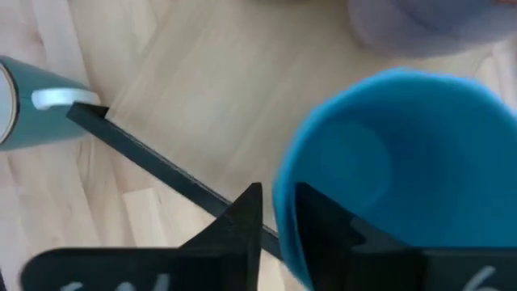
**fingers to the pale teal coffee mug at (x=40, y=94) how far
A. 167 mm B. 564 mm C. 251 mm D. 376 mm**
C.

